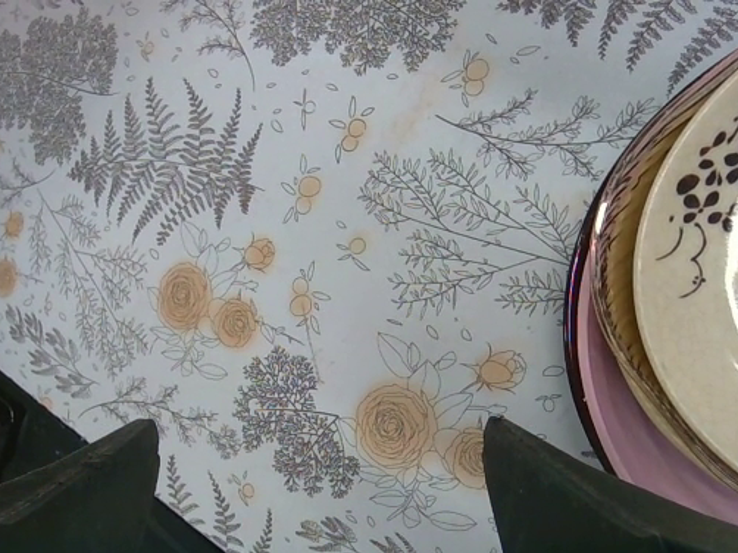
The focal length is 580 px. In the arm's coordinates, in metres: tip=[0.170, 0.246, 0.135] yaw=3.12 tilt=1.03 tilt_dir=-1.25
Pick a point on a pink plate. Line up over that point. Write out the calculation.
Pink plate: pixel (643, 459)
Where the gripper would land: (459, 419)
Offset right in the picture ≈ 0.072 m
Offset up in the picture ≈ -0.011 m
Picture right, in the arm's axes = (cos(yaw), sin(yaw)) = (cos(3.12), sin(3.12)) = (-1.000, 0.022)
Picture up, in the arm's axes = (-sin(yaw), cos(yaw)) = (-0.022, -1.000)
Move = offset right · picture right + offset up · picture up = 0.072 · (-1.000, 0.022) + (-0.011) · (-0.022, -1.000) = (-0.072, 0.013) m
Goal = tip + move = (0.170, 0.246) + (-0.072, 0.013) = (0.098, 0.259) m
Length of the move = √((-0.072)² + 0.013²) = 0.073 m
Lined up before moving (within 0.02 m)? 0.073 ≥ 0.02, so no
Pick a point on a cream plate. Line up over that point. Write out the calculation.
Cream plate: pixel (715, 249)
Where the gripper would land: (459, 419)
Offset right in the picture ≈ 0.094 m
Offset up in the picture ≈ 0.055 m
Picture right, in the arm's axes = (cos(yaw), sin(yaw)) = (cos(3.12), sin(3.12)) = (-1.000, 0.022)
Picture up, in the arm's axes = (-sin(yaw), cos(yaw)) = (-0.022, -1.000)
Move = offset right · picture right + offset up · picture up = 0.094 · (-1.000, 0.022) + 0.055 · (-0.022, -1.000) = (-0.095, -0.053) m
Goal = tip + move = (0.170, 0.246) + (-0.095, -0.053) = (0.075, 0.193) m
Length of the move = √((-0.095)² + (-0.053)²) = 0.109 m
Lined up before moving (within 0.02 m)? 0.109 ≥ 0.02, so no
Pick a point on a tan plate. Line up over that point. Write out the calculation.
Tan plate: pixel (627, 190)
Where the gripper would land: (459, 419)
Offset right in the picture ≈ 0.070 m
Offset up in the picture ≈ 0.074 m
Picture right, in the arm's axes = (cos(yaw), sin(yaw)) = (cos(3.12), sin(3.12)) = (-1.000, 0.022)
Picture up, in the arm's axes = (-sin(yaw), cos(yaw)) = (-0.022, -1.000)
Move = offset right · picture right + offset up · picture up = 0.070 · (-1.000, 0.022) + 0.074 · (-0.022, -1.000) = (-0.072, -0.072) m
Goal = tip + move = (0.170, 0.246) + (-0.072, -0.072) = (0.098, 0.174) m
Length of the move = √((-0.072)² + (-0.072)²) = 0.102 m
Lined up before moving (within 0.02 m)? 0.102 ≥ 0.02, so no
